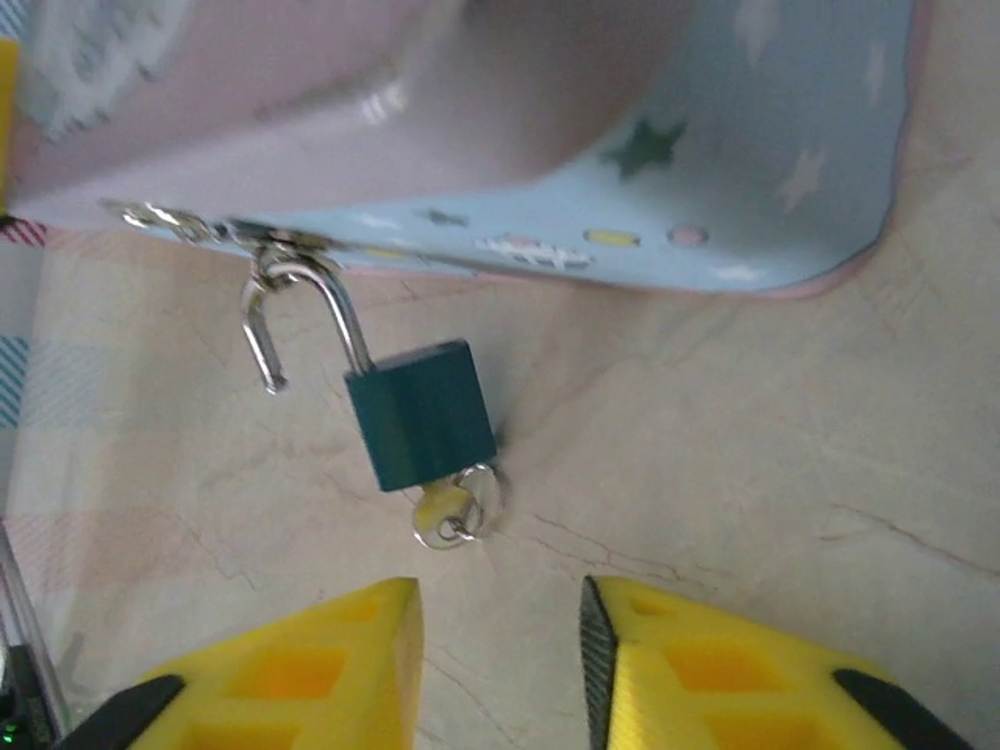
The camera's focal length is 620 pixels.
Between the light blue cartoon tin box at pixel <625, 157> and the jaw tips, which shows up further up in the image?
the light blue cartoon tin box at pixel <625, 157>
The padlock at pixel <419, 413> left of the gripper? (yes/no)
yes
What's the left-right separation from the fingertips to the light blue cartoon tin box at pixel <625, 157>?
10 mm right
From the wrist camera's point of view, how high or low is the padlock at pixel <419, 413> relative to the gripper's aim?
15 mm up
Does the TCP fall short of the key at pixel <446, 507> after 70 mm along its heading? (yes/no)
no
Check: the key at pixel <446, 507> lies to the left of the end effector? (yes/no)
yes
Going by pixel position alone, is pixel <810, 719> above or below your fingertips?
below
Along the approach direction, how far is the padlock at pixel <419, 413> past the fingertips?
34 mm
